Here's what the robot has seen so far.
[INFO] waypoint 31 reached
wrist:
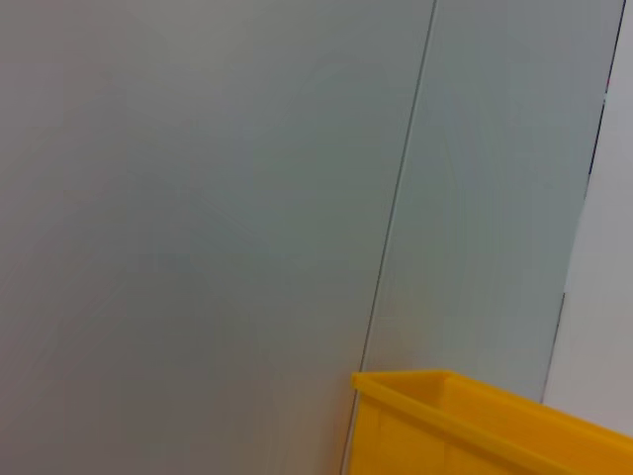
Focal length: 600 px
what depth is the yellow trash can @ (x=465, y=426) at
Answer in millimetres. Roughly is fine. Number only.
416

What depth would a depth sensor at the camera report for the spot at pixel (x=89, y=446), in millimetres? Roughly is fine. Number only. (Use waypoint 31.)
363

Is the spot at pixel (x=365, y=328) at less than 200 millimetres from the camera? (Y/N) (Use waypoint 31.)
N

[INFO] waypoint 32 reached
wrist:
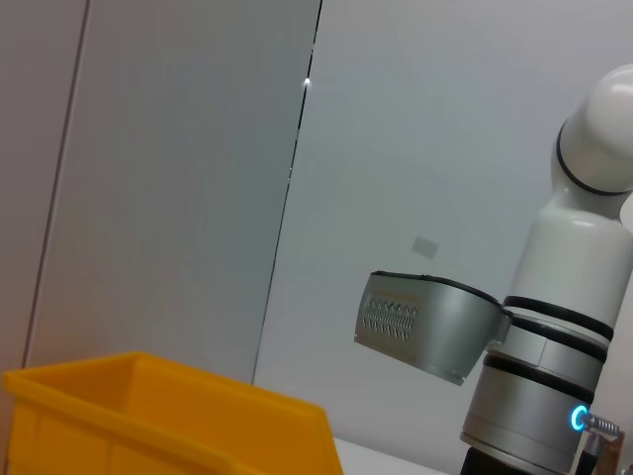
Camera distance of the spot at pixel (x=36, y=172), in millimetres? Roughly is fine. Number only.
429

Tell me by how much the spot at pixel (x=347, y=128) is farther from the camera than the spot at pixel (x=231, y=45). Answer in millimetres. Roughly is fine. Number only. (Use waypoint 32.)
165

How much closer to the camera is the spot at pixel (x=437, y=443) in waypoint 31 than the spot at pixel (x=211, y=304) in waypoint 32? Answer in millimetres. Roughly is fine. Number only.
249

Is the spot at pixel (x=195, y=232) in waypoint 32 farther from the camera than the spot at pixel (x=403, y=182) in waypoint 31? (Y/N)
Y

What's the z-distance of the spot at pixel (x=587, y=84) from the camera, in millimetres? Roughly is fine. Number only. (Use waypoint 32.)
711

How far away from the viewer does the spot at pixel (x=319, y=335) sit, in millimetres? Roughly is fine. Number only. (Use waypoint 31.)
486

